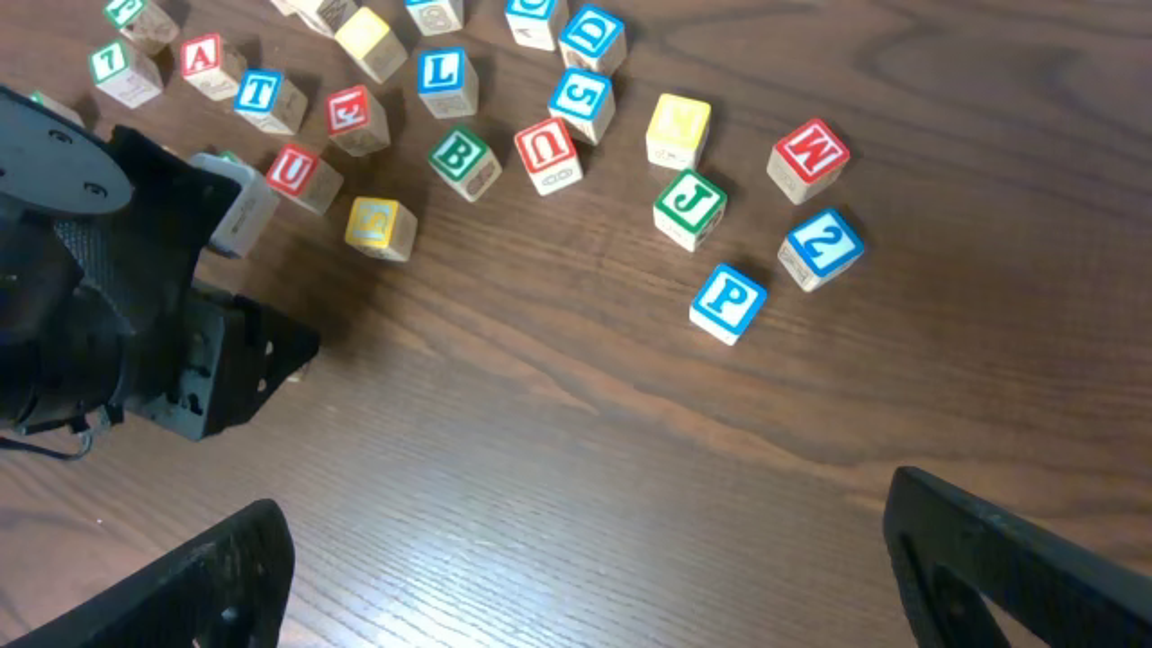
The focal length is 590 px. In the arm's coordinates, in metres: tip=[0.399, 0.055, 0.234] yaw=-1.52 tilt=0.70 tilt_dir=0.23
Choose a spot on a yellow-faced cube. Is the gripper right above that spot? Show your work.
Yellow-faced cube: at (677, 132)
Spot straight below the gripper: (638, 494)
Offset right in the picture ≈ 0.029 m
Offset up in the picture ≈ 0.200 m
Picture right, in the arm's axes = (cos(yaw), sin(yaw)) = (cos(-1.52), sin(-1.52)) = (0.051, -0.999)
Picture up, in the arm's axes = (-sin(yaw), cos(yaw)) = (0.999, 0.051)
Move = offset right × picture right + offset up × picture up = 0.029 × (0.051, -0.999) + 0.200 × (0.999, 0.051) = (0.201, -0.019) m
New position = tip + move = (0.399, 0.055) + (0.201, -0.019) = (0.600, 0.036) m
Length of the move = √(0.201² + (-0.019)²) = 0.202 m
Lined up (within 0.02 m)? 0.202 ≥ 0.02, so no
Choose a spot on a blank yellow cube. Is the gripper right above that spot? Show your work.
Blank yellow cube: at (366, 36)
Spot straight below the gripper: (638, 494)
Offset right in the picture ≈ -0.170 m
Offset up in the picture ≈ 0.289 m
Picture right, in the arm's axes = (cos(yaw), sin(yaw)) = (cos(-1.52), sin(-1.52)) = (0.051, -0.999)
Picture up, in the arm's axes = (-sin(yaw), cos(yaw)) = (0.999, 0.051)
Move = offset right × picture right + offset up × picture up = -0.170 × (0.051, -0.999) + 0.289 × (0.999, 0.051) = (0.280, 0.185) m
New position = tip + move = (0.399, 0.055) + (0.280, 0.185) = (0.679, 0.240) m
Length of the move = √(0.280² + 0.185²) = 0.336 m
Lined up (within 0.02 m)? 0.336 ≥ 0.02, so no
